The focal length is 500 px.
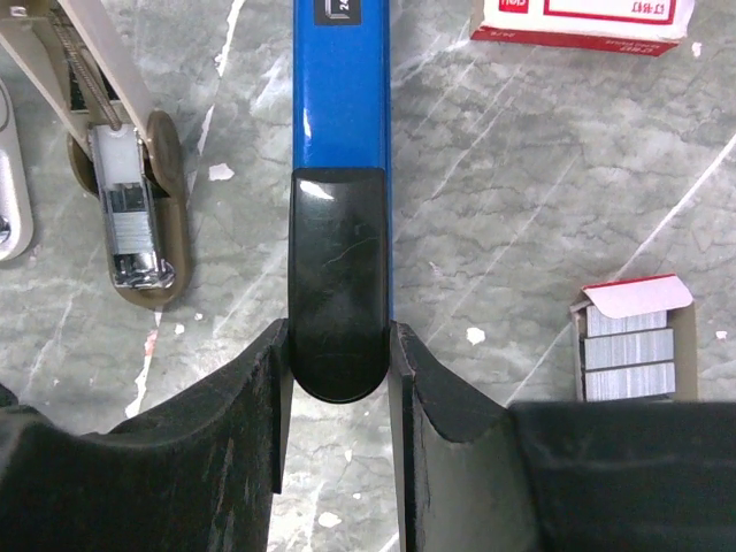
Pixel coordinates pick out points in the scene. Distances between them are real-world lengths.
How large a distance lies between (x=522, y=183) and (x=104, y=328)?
0.165 m

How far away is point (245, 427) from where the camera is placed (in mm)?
82

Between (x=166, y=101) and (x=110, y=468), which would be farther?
(x=166, y=101)

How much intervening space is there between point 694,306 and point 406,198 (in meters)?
0.112

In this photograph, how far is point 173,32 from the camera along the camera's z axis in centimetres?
17.2

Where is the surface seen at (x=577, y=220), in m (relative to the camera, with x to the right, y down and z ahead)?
(0.079, -0.021, 0.187)

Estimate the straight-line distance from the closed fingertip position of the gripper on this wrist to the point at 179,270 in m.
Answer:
0.068

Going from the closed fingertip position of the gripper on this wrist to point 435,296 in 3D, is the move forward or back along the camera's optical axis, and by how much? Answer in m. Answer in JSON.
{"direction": "forward", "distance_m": 0.040}

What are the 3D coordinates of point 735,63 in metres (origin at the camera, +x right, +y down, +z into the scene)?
(0.134, -0.078, 0.182)

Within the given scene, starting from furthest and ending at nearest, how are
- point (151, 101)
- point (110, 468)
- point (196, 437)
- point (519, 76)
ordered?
point (519, 76)
point (151, 101)
point (196, 437)
point (110, 468)

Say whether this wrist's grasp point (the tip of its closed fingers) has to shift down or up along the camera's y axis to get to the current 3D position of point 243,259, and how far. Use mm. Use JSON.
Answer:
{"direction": "up", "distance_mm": 24}

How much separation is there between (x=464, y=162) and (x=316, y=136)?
70mm

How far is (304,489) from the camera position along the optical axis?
198 mm

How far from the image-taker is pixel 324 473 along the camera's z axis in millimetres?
197

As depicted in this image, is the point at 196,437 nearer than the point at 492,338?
Yes

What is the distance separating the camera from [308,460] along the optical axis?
7.73 inches

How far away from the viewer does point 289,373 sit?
0.421 feet

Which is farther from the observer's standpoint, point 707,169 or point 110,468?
point 707,169

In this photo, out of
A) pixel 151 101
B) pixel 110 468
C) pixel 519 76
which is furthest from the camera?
pixel 519 76

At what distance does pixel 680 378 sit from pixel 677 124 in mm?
96

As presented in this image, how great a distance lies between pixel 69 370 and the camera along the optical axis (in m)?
0.187

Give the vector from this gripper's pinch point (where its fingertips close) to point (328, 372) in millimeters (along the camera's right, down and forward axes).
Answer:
(-3, 7, -18)

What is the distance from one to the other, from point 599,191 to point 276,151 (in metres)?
0.120

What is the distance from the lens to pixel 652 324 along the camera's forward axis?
0.615 ft

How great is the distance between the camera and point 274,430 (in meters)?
0.105

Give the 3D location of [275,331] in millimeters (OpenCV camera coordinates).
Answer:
(-25, 15, 134)

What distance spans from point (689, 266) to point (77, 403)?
24.1 cm
